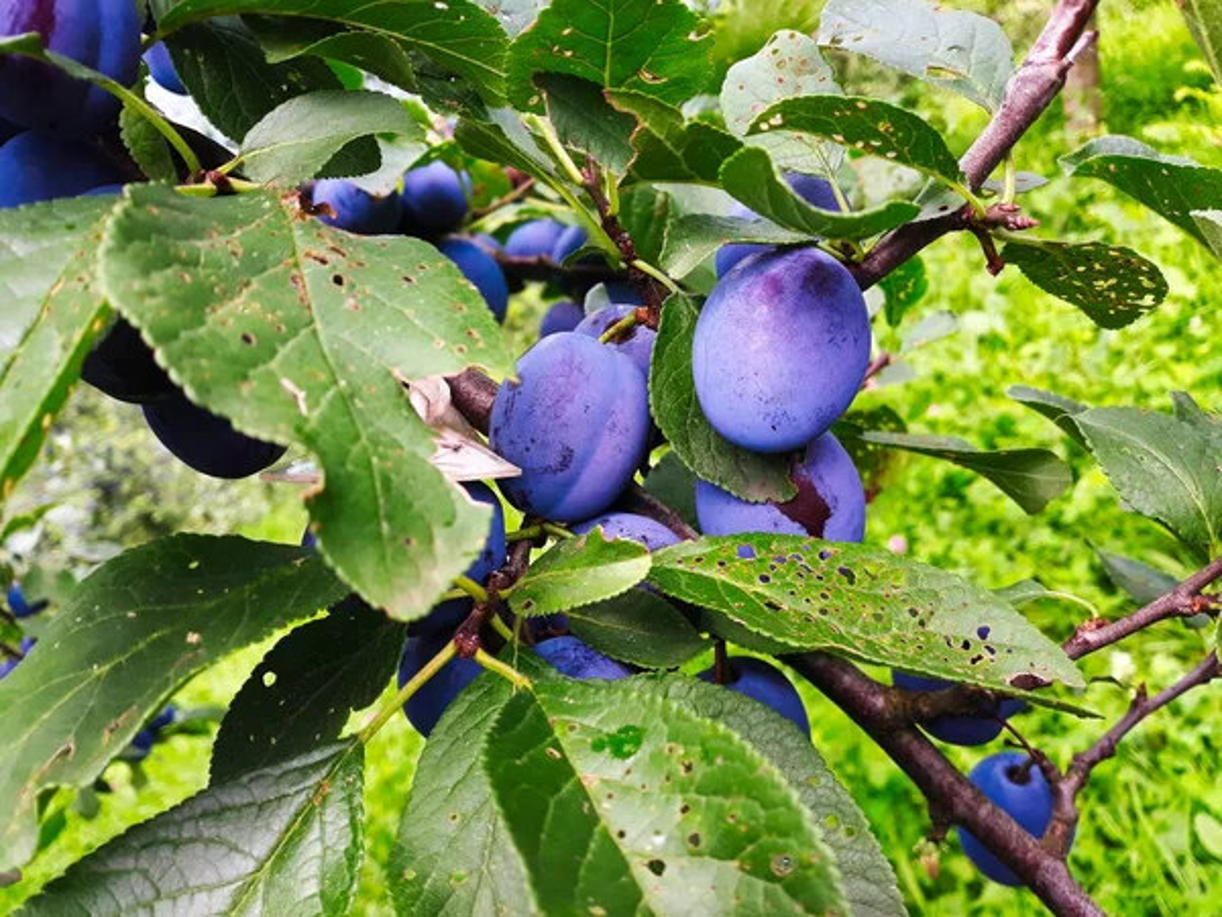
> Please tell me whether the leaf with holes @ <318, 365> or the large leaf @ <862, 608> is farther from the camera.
the large leaf
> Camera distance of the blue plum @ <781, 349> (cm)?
~31.1 cm
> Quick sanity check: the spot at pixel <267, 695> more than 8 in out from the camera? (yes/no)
yes
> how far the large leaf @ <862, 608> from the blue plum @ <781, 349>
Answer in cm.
~5.6 cm
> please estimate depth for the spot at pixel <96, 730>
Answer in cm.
~25.4 cm
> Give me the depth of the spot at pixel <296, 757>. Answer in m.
~0.294 m
